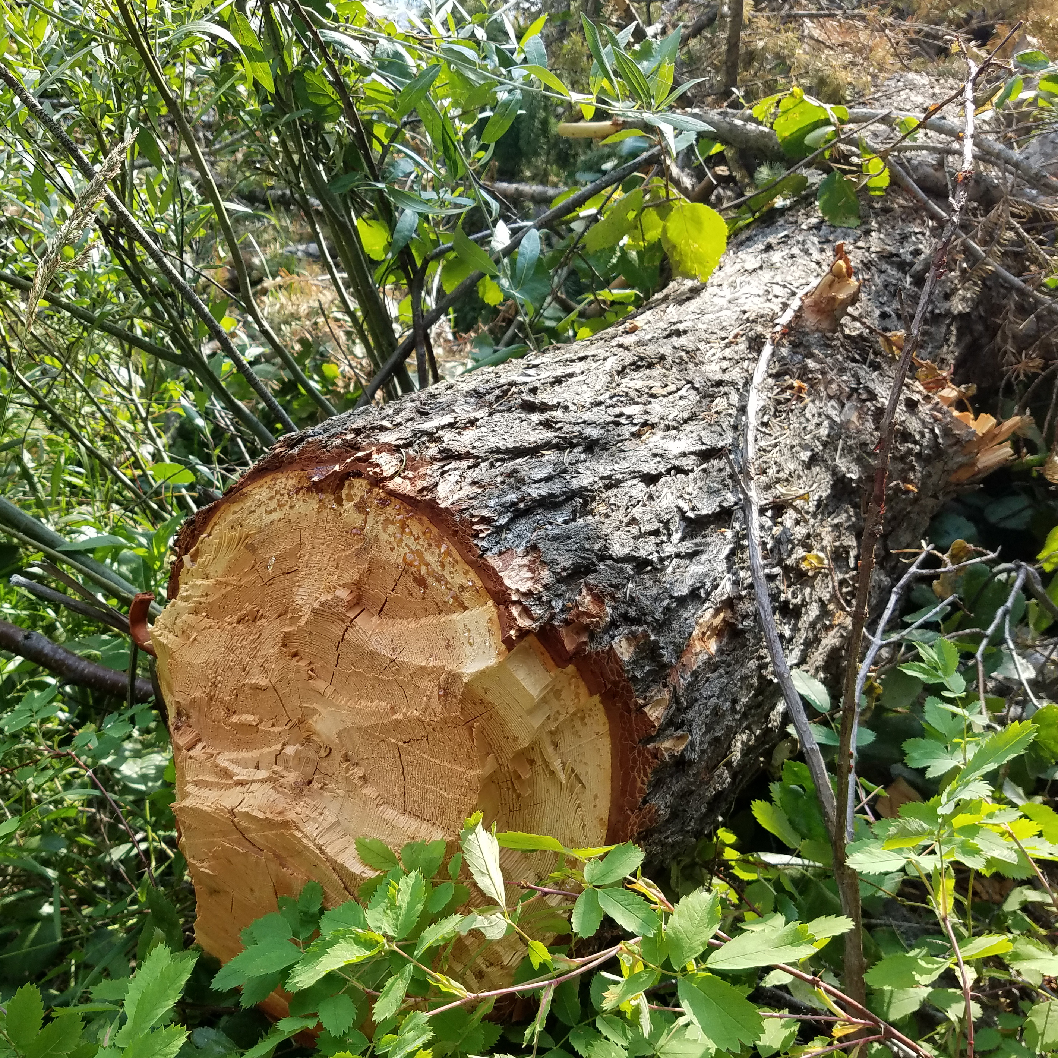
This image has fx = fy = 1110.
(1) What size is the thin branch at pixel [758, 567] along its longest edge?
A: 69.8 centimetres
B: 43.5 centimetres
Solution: B: 43.5 centimetres
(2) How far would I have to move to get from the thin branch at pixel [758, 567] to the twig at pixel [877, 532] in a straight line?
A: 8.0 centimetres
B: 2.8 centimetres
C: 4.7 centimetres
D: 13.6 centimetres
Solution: D: 13.6 centimetres
